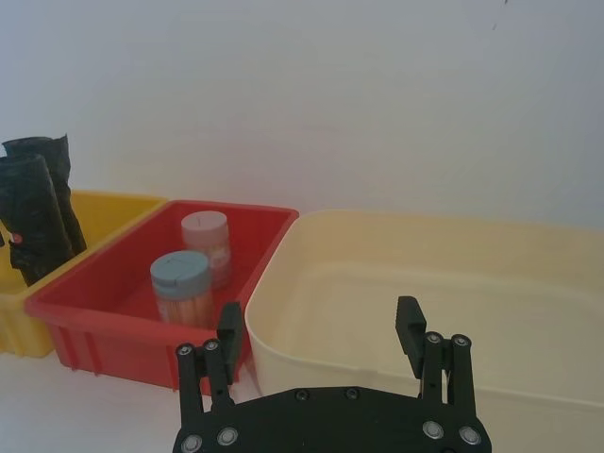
(1) The cream tub near (444, 284) from point (291, 364), distance in cm?
Solution: 27.7
(2) Point (448, 292) from point (246, 80), distance in cm?
Solution: 35.9
(3) Point (32, 222) from point (368, 62), distance in cm?
Solution: 38.7
(4) Point (92, 227) from point (535, 387), distance in cm?
Solution: 56.8
(5) Looking at this photo, is point (291, 364) farther from the camera than point (448, 292)? Answer yes or no.
Solution: no
(6) Let me know the depth of the cream tub near (444, 284). I need it in cm.
Solution: 43.1
